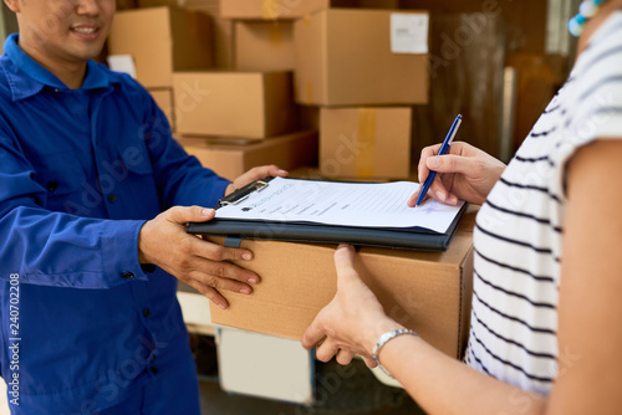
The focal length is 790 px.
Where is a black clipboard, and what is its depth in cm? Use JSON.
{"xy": [321, 230], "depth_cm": 89.5}
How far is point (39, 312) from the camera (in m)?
1.189
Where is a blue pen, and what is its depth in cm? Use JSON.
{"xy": [439, 153], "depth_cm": 101.9}
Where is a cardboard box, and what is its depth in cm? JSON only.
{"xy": [385, 273], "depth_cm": 88.0}
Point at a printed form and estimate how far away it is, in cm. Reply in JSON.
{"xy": [341, 205], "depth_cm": 98.5}
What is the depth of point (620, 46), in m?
0.665
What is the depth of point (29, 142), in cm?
117.7
